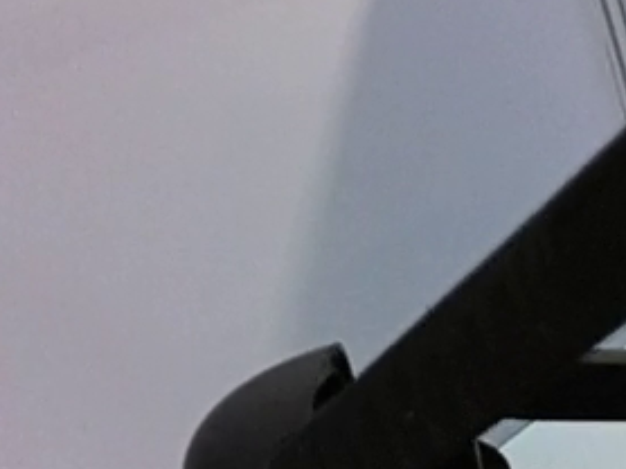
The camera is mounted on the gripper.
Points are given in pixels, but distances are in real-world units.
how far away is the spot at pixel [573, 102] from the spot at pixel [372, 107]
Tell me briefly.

roughly 11.1 in

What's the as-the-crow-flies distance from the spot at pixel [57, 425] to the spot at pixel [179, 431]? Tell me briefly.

About 3.8 in, straight-line.

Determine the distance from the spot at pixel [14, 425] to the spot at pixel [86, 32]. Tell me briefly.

Estimated: 11.4 in.

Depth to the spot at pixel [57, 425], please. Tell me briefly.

21.0 in.

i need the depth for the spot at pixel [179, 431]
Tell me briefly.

Its depth is about 22.8 in.

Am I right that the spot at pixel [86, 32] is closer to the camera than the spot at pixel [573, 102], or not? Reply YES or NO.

YES

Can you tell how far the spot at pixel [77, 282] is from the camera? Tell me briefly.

Roughly 21.5 in from the viewpoint.

